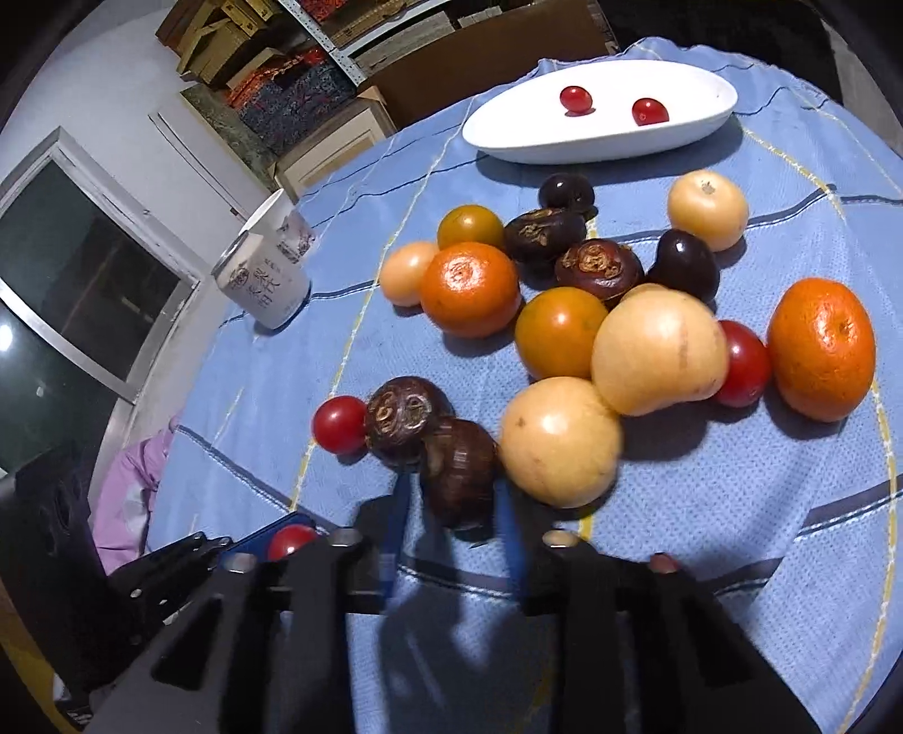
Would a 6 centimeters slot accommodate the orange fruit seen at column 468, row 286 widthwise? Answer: Yep
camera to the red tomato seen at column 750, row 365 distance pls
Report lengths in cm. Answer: 7.9 centimeters
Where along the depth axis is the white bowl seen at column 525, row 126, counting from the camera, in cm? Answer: 27.0 centimeters
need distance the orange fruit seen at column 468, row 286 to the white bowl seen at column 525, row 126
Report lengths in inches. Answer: 10.2 inches
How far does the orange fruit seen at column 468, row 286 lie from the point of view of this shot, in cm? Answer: 14.3 centimeters
